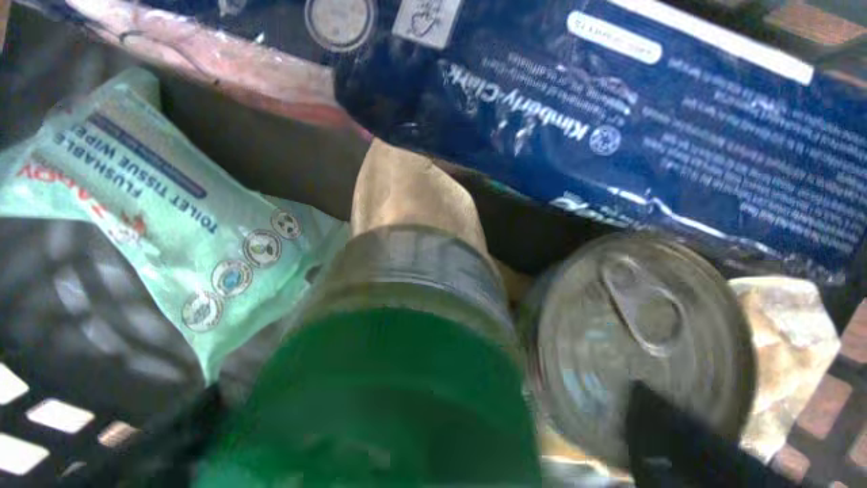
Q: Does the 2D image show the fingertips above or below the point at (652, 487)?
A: The fingertips appear above the point at (652, 487) in the 2D image.
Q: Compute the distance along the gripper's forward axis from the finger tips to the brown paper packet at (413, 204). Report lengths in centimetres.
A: 5.7 cm or so.
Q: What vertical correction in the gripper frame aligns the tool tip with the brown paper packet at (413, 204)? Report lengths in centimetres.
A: Move 2.5 cm up.
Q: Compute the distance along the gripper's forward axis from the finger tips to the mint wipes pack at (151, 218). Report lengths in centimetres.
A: 6.8 cm or so.
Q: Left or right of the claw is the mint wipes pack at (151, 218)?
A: It's left for the mint wipes pack at (151, 218).
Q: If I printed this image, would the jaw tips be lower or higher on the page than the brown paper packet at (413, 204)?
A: In the image, the jaw tips appear lower than the brown paper packet at (413, 204).
